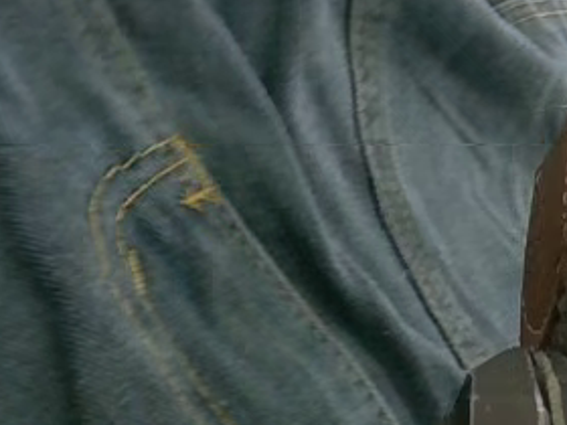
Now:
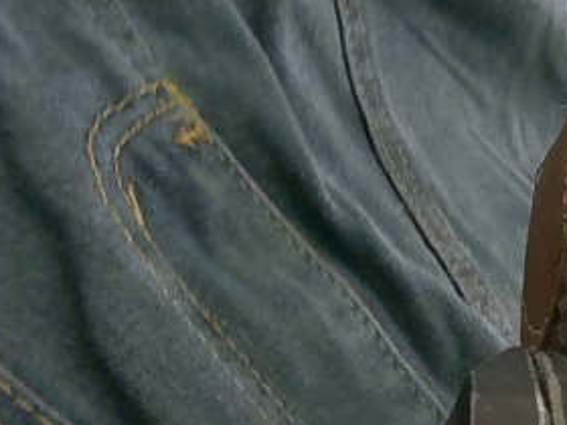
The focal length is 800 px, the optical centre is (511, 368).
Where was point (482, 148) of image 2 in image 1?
[488, 215]
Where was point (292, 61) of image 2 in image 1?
[303, 120]
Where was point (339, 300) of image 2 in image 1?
[343, 375]
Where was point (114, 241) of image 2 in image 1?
[112, 316]
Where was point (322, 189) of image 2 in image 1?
[330, 254]
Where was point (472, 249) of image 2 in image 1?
[473, 318]
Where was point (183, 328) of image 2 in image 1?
[174, 407]
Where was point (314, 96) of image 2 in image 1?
[323, 157]
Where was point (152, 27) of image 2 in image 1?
[162, 81]
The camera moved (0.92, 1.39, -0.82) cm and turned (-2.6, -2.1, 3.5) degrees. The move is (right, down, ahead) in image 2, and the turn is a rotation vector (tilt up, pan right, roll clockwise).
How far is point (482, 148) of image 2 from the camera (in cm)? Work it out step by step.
In image 1: (488, 215)
Lens distortion: small
Without the rotation = (488, 215) rotated by (2.6, 2.1, -3.5) degrees = (507, 178)
Shift in y = 178 - 148 = 30 px
Pixels from centre = 178 - 368 = -190 px
Depth = (focal length * move down - pixels from centre * move ahead) / shift = (800 * 1.39 - (-190) * (-0.82)) / 30 = (1112 - 155.8) / 30 = 956.2 / 30 = 31.9 cm
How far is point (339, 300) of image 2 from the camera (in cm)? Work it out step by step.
In image 1: (343, 375)
Lens distortion: small
Without the rotation = (343, 375) rotated by (2.6, 2.1, -3.5) degrees = (373, 348)
Shift in y = 348 - 300 = 48 px
Pixels from centre = 348 - 368 = -20 px
Depth = (focal length * move down - pixels from centre * move ahead) / shift = (800 * 1.39 - (-20) * (-0.82)) / 48 = (1112 - 16.4) / 48 = 1095.6 / 48 = 22.8 cm
